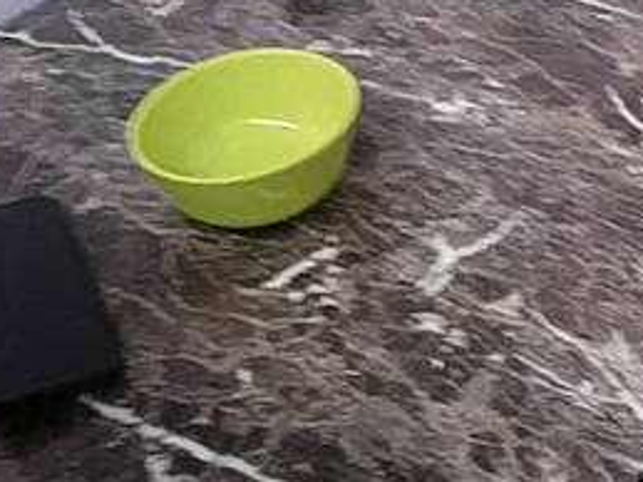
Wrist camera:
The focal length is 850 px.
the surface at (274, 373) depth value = 35.7 centimetres
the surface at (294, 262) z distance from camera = 40.5 centimetres
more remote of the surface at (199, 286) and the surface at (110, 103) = The surface at (110, 103)
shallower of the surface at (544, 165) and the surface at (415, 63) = The surface at (544, 165)
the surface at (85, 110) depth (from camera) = 54.1 centimetres
